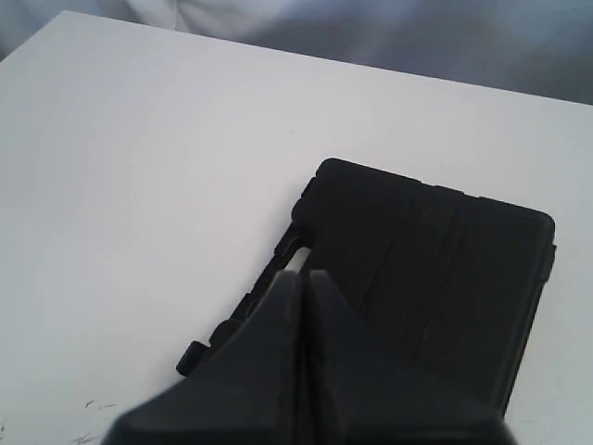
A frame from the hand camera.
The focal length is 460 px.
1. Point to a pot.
I can't answer that: there isn't a pot in the photo.
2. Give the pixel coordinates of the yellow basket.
This photo doesn't show any yellow basket.
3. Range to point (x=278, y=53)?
That's 660 mm.
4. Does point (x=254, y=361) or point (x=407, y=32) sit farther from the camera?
Point (x=407, y=32) is deeper.
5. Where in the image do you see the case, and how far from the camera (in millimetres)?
(x=435, y=269), 360 mm
